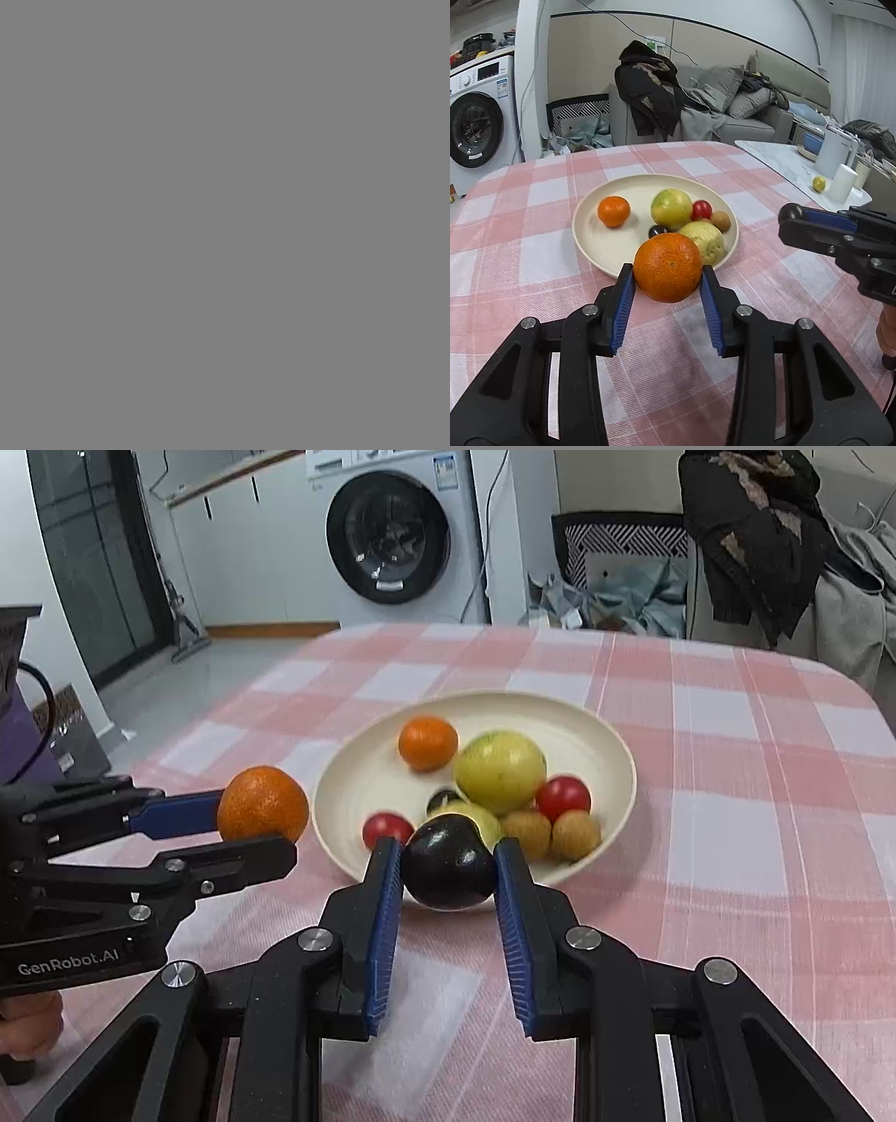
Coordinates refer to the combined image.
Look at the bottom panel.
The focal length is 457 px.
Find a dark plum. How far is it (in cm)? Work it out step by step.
Pixel: (452, 862)
Edges: (406, 890), (484, 844)
Size in pixels = √((484 − 406)² + (890 − 844)²) = 91 px
Real size ≈ 2.3 cm
Depth = focal length × real size ÷ size in pixels = 457 × 2.3 ÷ 91 = 11.6 cm
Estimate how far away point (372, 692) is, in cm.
43.3
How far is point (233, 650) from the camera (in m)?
2.076
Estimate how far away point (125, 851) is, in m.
0.278
